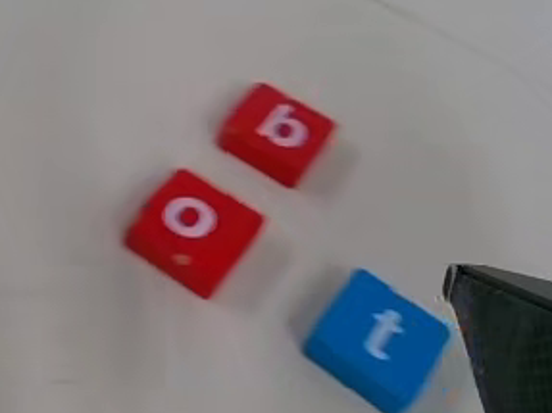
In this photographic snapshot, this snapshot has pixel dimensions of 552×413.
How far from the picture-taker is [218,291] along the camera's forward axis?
0.212m

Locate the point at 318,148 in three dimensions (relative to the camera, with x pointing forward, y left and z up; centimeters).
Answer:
(24.8, -1.3, 1.8)

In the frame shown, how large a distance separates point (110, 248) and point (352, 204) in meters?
0.080

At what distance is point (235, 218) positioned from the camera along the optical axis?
220mm

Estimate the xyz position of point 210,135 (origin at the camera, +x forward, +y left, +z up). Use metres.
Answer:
(0.250, 0.022, 0.023)

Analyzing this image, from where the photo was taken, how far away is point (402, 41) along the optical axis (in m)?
0.311

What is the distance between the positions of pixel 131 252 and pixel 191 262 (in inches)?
0.72

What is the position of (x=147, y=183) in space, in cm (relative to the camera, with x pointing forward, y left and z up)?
(23.0, 4.0, 0.7)

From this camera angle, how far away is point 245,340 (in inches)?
8.06

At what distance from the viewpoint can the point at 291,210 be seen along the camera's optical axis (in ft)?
0.785

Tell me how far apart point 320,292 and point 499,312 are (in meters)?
0.127

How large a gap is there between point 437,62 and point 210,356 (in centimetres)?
16.5

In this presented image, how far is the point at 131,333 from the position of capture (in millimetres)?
195

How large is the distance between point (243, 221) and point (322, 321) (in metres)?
0.037

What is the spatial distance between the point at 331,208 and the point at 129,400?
0.094 metres

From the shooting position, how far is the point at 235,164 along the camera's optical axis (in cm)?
24.5

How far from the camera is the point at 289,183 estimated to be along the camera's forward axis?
244 mm

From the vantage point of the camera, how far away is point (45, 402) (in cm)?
17.5
